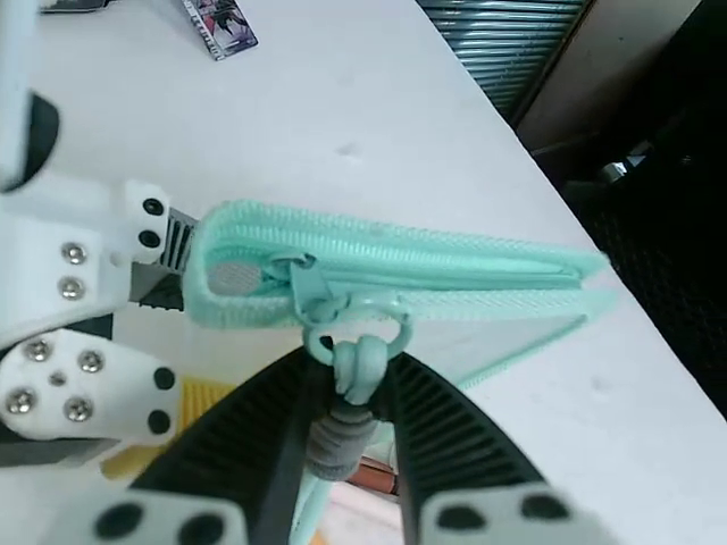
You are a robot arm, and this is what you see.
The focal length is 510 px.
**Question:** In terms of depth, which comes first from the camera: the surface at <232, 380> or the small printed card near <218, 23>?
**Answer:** The surface at <232, 380>.

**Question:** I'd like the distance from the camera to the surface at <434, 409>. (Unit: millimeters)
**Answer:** Around 108 mm.

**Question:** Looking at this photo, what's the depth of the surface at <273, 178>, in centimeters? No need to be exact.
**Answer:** Around 39 cm.

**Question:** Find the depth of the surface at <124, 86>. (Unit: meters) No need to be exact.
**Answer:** Around 0.38 m.

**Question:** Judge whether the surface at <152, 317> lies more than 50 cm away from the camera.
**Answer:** No.

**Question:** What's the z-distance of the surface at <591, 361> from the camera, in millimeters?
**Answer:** Around 408 mm.

